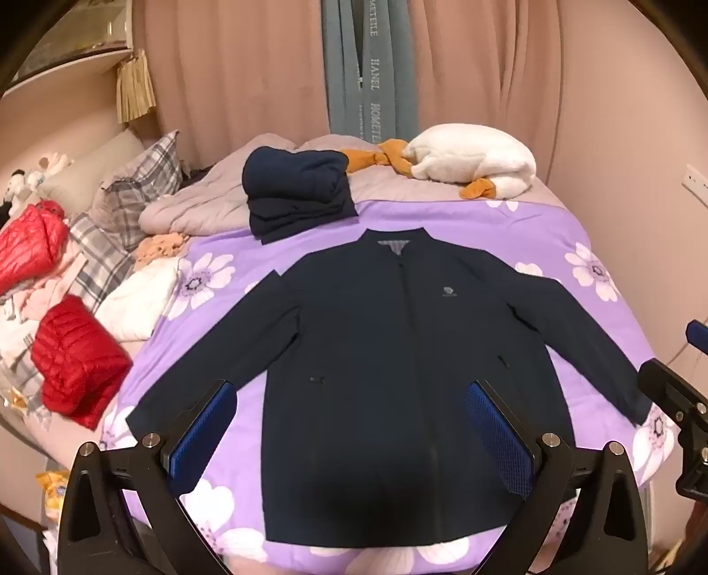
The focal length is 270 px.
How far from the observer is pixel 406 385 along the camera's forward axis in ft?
1.347

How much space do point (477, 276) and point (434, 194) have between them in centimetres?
34.8

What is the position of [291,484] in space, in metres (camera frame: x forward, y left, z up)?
(0.305, 0.083, -0.245)

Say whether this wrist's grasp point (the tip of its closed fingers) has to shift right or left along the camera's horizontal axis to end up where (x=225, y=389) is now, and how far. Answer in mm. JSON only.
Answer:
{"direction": "left", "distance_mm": 50}

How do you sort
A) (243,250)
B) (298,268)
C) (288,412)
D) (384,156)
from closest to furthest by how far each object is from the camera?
1. (288,412)
2. (298,268)
3. (243,250)
4. (384,156)

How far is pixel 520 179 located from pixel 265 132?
121.9 cm

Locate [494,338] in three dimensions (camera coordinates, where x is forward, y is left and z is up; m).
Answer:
(0.442, -0.253, -0.063)

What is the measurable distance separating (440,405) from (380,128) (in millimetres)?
1324

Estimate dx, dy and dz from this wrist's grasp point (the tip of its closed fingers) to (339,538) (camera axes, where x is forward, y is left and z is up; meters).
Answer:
(0.118, 0.017, -0.258)

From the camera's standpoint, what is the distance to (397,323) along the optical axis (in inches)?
19.16

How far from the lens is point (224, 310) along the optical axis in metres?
0.563

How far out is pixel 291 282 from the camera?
581 mm

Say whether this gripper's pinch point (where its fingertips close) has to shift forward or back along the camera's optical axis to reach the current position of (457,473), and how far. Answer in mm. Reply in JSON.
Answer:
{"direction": "forward", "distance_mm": 165}

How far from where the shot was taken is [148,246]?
29.23 inches

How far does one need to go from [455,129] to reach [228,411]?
97.6 centimetres

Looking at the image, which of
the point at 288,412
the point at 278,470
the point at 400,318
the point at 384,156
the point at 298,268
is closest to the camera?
the point at 278,470

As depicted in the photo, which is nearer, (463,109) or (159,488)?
(159,488)

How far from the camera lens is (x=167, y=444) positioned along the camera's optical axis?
61 mm

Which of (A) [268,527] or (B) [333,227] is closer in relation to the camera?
(A) [268,527]

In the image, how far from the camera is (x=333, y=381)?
16.79 inches

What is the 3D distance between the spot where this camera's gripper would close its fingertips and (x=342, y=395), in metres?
0.300

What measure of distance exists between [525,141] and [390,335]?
55.06 inches

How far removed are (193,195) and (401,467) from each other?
3.518 ft

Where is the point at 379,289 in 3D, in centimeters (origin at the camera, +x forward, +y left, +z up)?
(55.7, -5.3, 2.9)

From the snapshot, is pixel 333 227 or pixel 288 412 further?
pixel 333 227

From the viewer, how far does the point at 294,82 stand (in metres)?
0.977

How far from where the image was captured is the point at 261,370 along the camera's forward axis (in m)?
0.442
